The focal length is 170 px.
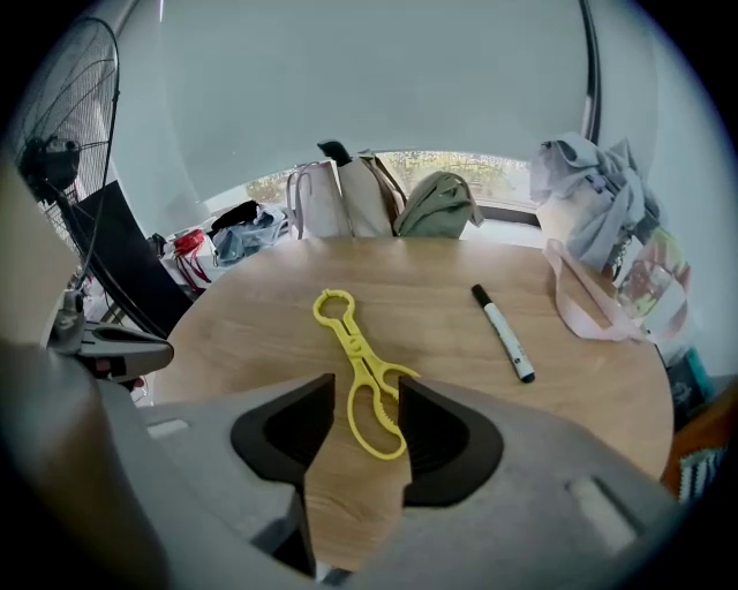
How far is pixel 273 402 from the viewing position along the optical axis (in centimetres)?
6.6

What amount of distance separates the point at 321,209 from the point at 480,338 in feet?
1.38

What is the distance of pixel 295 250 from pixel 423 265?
29.8 cm

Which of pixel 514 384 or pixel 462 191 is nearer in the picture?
pixel 514 384

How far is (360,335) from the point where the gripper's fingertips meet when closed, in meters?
0.09

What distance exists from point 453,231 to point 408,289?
7.82 inches

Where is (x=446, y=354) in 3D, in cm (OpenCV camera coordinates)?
(9.2, 7.2, 17.7)

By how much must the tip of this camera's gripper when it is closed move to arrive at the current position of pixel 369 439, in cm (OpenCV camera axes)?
(1.2, 8.0, 2.0)

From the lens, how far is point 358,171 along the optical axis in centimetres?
31.2

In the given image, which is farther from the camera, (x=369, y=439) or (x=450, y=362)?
(x=450, y=362)

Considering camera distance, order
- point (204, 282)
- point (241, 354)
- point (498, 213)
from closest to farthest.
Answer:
point (241, 354) < point (498, 213) < point (204, 282)

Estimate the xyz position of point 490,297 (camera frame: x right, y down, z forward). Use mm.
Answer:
(186, 12, 224)

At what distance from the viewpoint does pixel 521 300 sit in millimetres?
211

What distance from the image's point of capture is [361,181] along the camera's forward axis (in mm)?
329

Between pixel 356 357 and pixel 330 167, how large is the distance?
14.42 inches

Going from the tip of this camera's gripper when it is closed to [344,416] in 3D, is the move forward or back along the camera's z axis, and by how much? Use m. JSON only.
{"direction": "forward", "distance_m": 0.038}

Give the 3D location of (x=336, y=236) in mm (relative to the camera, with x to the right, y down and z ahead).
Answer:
(-72, -135, 430)

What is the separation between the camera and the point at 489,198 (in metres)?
0.58

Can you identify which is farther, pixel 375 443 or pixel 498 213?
pixel 498 213

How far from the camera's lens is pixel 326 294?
264 mm

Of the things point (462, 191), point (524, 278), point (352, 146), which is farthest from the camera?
point (352, 146)

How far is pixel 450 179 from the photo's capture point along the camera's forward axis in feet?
1.03

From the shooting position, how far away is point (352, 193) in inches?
13.99

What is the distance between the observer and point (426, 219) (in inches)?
13.51

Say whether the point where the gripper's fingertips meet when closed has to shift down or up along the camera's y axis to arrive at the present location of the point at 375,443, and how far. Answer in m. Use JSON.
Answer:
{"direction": "down", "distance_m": 0.082}

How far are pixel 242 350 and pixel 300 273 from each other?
174mm

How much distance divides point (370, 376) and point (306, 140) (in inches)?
27.96
